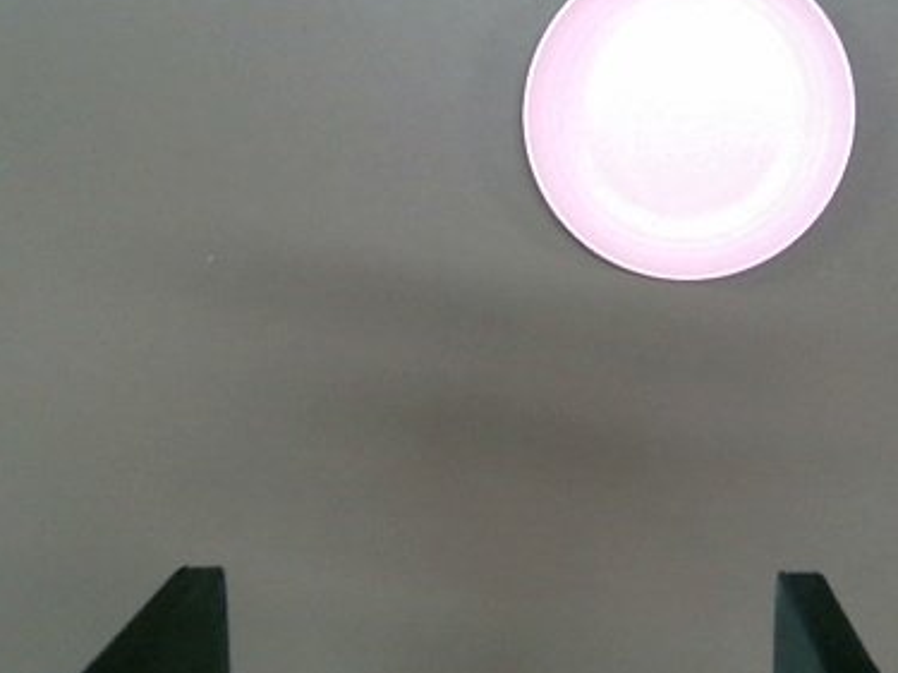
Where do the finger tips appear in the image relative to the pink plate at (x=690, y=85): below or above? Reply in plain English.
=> The finger tips appear below the pink plate at (x=690, y=85) in the image.
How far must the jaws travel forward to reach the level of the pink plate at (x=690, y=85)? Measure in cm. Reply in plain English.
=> About 41.7 centimetres, forward only.
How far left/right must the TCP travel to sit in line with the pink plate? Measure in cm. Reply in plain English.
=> Just about 8.8 centimetres to the right.
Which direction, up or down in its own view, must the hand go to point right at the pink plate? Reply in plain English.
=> Shift up.
